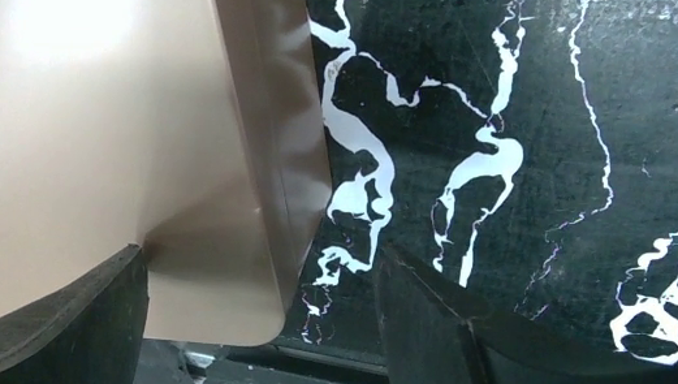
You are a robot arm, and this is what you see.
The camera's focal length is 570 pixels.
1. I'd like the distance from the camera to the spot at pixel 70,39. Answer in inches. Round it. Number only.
5
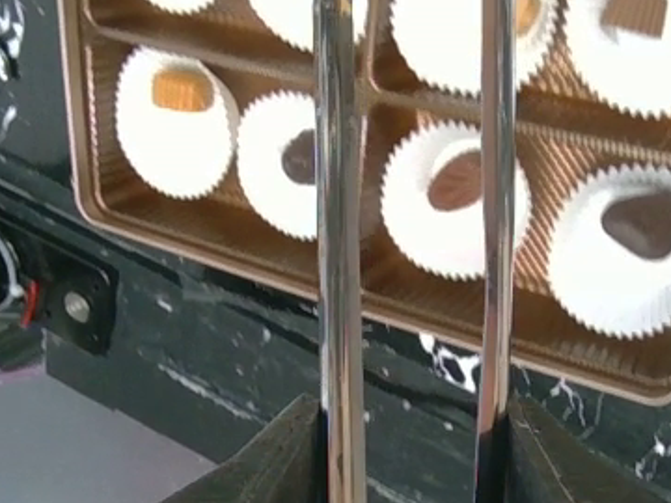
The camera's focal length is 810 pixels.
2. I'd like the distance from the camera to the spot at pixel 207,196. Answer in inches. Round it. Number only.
18
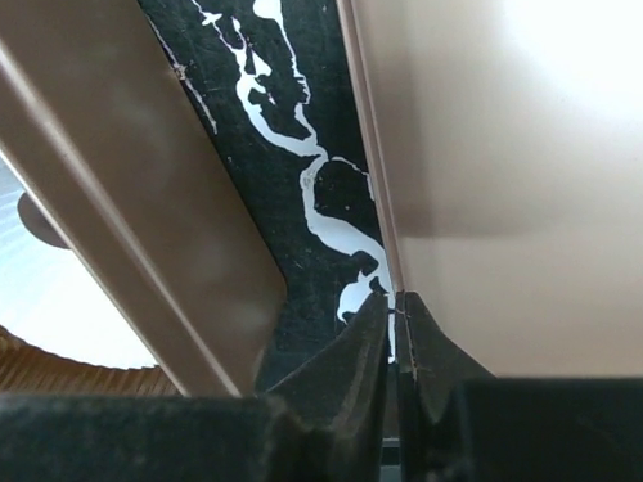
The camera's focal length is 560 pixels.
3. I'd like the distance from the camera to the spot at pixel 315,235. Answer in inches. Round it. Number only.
7
